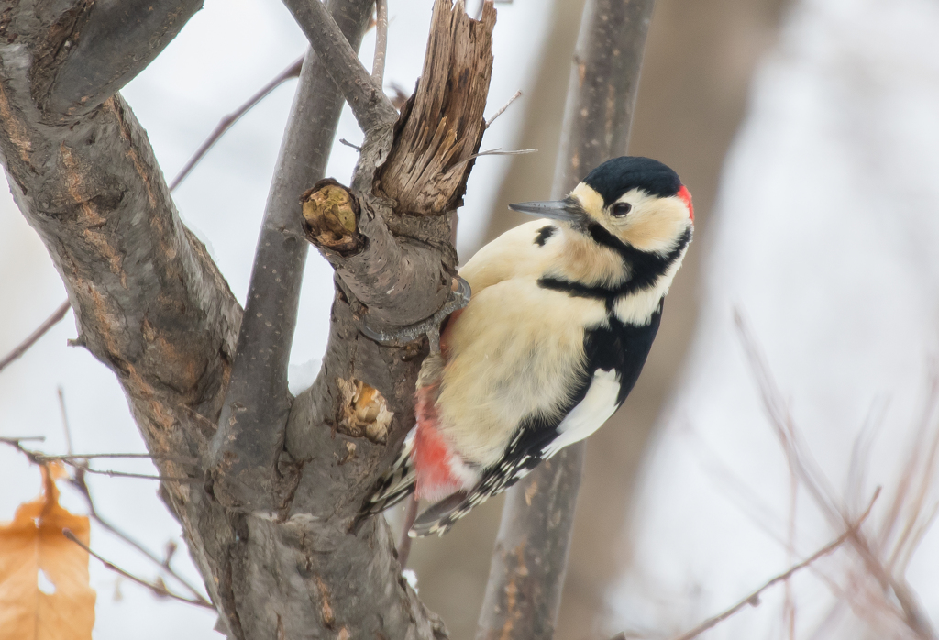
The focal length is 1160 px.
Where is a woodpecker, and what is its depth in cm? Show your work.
Position in the image: (543, 340)
Endpoints: (411, 534), (667, 168)
Size in the image = √((667 − 411)² + (534 − 168)²) = 447 px
True size ≈ 14.8 cm
Depth = focal length × true size ÷ size in the image = 1160 × 14.8 ÷ 447 = 38.4 cm
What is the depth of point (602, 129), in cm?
42.3
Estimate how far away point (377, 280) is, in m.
0.28
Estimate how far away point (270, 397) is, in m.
0.32
